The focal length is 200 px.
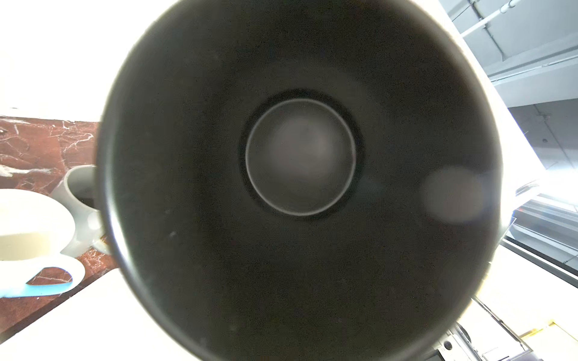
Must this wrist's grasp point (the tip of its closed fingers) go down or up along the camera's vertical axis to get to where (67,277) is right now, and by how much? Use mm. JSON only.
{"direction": "down", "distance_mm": 79}

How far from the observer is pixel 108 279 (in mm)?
320

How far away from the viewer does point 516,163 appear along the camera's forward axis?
0.713 meters

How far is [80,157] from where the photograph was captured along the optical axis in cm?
41.1

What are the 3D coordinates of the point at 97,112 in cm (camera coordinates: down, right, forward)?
(-16.4, -50.0, 53.1)

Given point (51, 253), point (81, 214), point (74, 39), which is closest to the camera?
point (51, 253)

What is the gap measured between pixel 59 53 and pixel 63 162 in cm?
19.1

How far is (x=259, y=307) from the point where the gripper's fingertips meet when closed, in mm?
32

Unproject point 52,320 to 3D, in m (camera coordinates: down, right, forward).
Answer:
(0.163, -0.292, 0.250)

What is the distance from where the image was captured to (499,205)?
0.162 ft

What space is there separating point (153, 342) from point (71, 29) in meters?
0.527

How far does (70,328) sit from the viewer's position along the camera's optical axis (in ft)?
0.849

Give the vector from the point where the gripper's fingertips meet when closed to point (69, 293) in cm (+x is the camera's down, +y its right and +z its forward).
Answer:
(9.6, -30.1, 18.5)

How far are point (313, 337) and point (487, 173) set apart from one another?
6.3 centimetres

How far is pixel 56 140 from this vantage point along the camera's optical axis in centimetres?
39.5

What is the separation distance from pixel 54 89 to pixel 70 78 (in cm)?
3.6

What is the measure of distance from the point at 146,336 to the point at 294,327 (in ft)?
1.270

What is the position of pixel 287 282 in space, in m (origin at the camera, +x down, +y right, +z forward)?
(0.038, 0.000, 0.080)

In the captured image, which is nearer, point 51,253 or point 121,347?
point 51,253

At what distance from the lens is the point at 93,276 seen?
1.024 ft

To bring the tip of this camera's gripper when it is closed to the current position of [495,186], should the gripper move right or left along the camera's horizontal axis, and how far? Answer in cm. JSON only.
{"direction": "right", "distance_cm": 5.3}

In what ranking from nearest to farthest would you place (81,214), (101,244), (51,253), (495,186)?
(495,186) < (51,253) < (81,214) < (101,244)

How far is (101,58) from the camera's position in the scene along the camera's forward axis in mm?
441

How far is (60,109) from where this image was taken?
1.478ft

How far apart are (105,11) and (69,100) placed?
8.26 inches

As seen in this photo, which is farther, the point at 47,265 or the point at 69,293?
the point at 69,293

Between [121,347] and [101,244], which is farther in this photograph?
[101,244]
